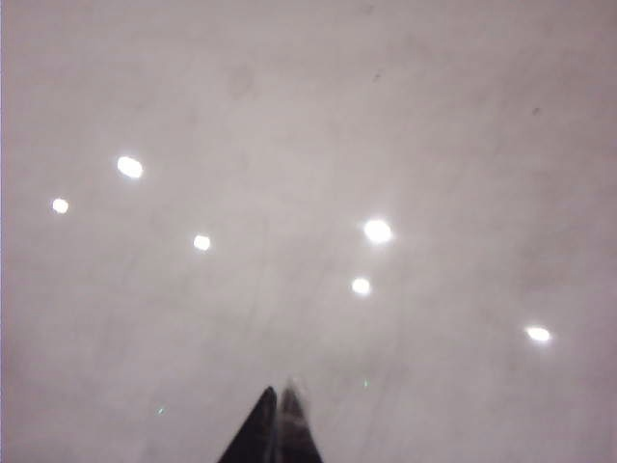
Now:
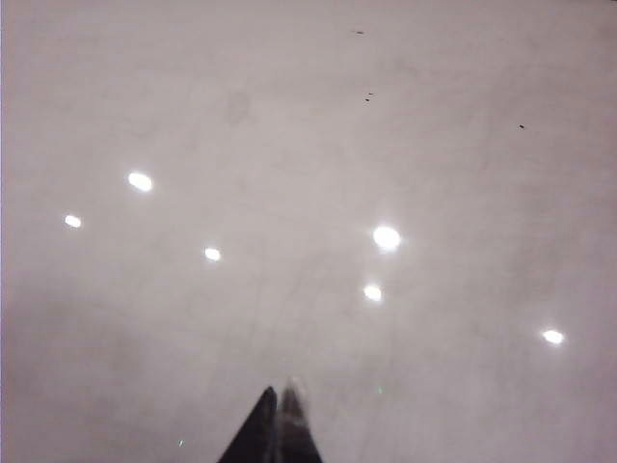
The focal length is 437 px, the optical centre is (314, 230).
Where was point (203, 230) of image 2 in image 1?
[202, 210]
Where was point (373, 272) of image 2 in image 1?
[376, 262]
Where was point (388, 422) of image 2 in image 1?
[386, 413]
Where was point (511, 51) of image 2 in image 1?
[528, 33]
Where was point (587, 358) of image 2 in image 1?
[589, 355]
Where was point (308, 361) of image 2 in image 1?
[307, 348]
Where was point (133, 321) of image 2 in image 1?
[127, 302]
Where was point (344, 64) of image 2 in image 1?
[353, 39]
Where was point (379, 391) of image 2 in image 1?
[377, 381]
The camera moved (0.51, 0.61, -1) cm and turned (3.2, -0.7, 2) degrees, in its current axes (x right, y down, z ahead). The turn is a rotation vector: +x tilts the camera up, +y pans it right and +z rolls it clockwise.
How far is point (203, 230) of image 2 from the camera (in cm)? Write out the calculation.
In image 1: (202, 210)
Lens distortion: small
With the camera's turn undone = (202, 210) rotated by (-3.2, 0.7, -2) degrees = (208, 238)
Shift in y = 238 − 230 = 8 px, too small to triangulate
Depth by eye ≈ 31.7 cm
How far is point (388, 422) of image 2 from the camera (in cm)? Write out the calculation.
In image 1: (386, 413)
Lens distortion: small
With the camera's turn undone = (386, 413) rotated by (-3.2, 0.7, -2) degrees = (400, 440)
Shift in y = 440 − 422 = 18 px
Pixels from centre = 440 − 230 = 210 px
Depth = (focal length × move down − pixels from centre × move ahead) ÷ shift = (437 × 0.61 − 210 × (-1)) ÷ 18 = (266.57 − (-210)) ÷ 18 = 476.57 ÷ 18 = 26.5 cm
